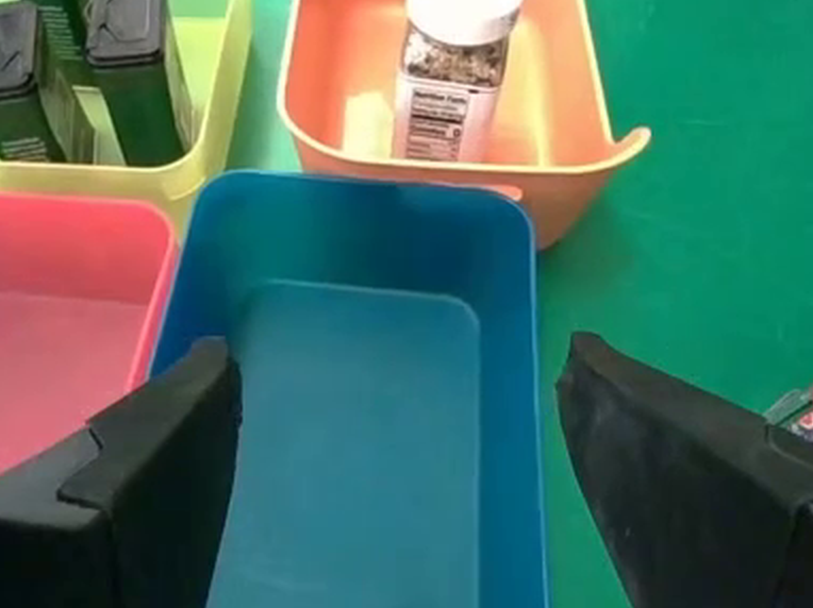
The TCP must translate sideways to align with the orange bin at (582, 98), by 10.5 cm to the right.
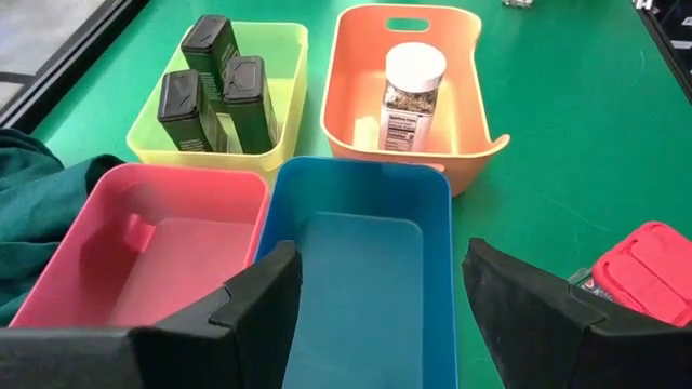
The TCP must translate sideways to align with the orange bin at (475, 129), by 10.4 cm to the right.
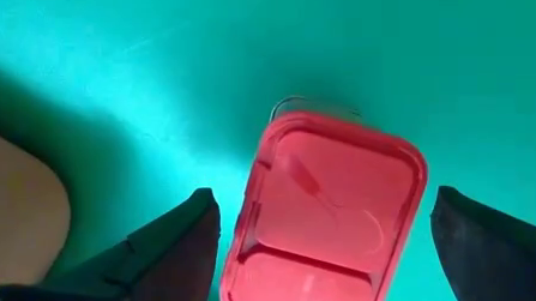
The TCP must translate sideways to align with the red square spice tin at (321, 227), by 0.1 cm to the left.
